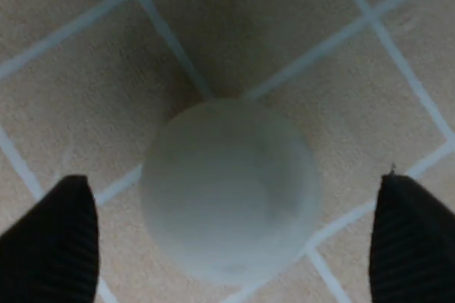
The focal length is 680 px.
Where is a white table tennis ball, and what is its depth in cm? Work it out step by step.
Pixel: (229, 177)
Edge pixels: (229, 99), (229, 283)
Size in pixels = 283 - 99 = 184 px
Actual size ≈ 3.8 cm
Depth = focal length × actual size / size in pixels = 680 × 3.8 / 184 = 14.0 cm
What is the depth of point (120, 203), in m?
0.169
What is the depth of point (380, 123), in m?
0.177
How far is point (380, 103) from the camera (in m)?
0.177
